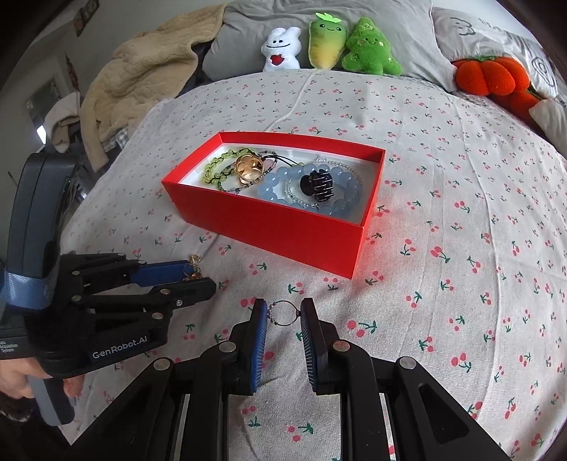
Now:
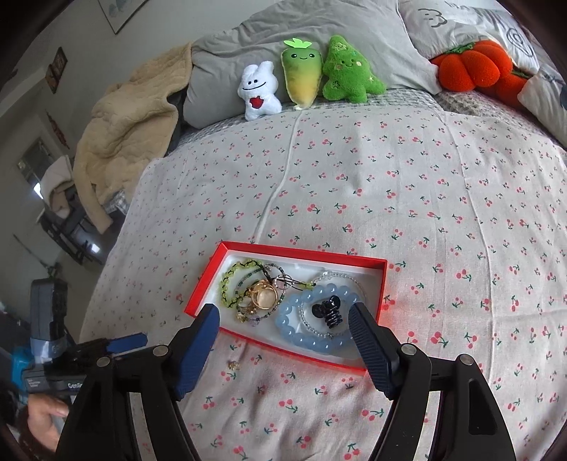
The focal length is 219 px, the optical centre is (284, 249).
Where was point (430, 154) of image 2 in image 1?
[434, 117]
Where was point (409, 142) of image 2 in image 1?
[415, 105]
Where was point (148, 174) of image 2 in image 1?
[155, 110]
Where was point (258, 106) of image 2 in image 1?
[277, 63]
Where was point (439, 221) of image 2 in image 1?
[437, 161]
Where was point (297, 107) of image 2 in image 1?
[314, 69]
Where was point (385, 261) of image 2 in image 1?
[382, 151]
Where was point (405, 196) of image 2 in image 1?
[405, 139]
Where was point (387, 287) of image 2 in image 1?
[382, 197]
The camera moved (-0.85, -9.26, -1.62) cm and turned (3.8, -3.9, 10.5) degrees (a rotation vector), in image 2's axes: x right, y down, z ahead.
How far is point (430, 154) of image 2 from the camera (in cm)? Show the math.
In image 1: (434, 117)
Lens distortion: too large to triangulate
Estimated depth: about 26.0 cm
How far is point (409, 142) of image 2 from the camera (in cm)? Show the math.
In image 1: (415, 105)
Lens distortion: too large to triangulate
Estimated depth: about 27.7 cm
